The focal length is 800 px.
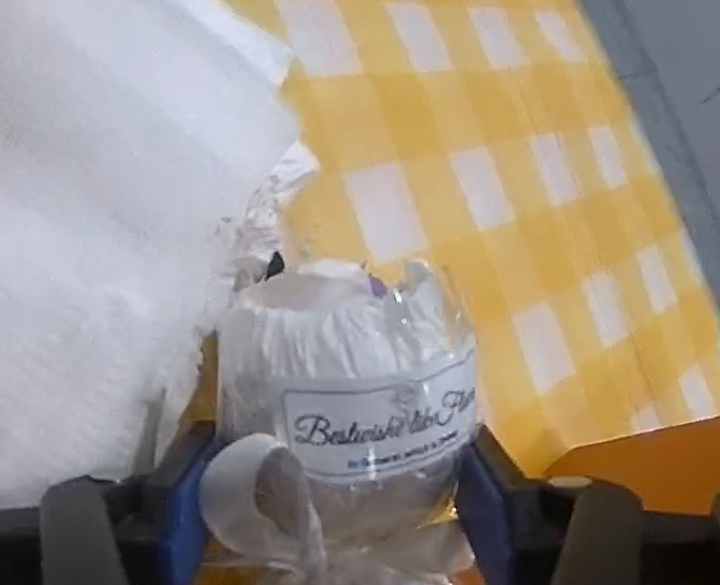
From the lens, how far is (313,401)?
0.376ft

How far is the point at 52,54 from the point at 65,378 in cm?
6.0

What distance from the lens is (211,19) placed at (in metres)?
0.233

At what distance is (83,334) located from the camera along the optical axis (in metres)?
0.135

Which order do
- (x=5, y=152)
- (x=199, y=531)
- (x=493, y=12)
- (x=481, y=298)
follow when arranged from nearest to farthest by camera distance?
1. (x=199, y=531)
2. (x=5, y=152)
3. (x=481, y=298)
4. (x=493, y=12)

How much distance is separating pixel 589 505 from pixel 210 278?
90 mm

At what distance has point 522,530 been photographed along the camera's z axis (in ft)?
0.323

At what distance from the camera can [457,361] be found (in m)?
0.122

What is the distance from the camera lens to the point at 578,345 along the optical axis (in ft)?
1.047

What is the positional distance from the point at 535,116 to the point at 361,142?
113 mm

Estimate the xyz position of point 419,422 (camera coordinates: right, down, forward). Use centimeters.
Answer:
(0.9, 1.9, 11.7)

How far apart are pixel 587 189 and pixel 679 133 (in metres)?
1.252

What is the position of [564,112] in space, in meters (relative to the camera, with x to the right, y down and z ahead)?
(0.097, -0.084, 0.364)

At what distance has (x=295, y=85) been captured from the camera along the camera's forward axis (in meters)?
0.256

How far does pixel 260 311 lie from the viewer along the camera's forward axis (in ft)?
0.406

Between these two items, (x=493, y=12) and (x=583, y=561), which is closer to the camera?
(x=583, y=561)

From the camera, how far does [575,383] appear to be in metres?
0.311

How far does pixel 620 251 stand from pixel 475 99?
0.345ft

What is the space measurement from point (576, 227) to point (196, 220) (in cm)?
22.7

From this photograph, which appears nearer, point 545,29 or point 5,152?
point 5,152

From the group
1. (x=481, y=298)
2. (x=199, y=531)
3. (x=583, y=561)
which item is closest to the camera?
(x=583, y=561)

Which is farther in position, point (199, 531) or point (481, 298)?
point (481, 298)

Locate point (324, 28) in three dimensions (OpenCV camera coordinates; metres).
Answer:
(-0.012, -0.092, 0.272)
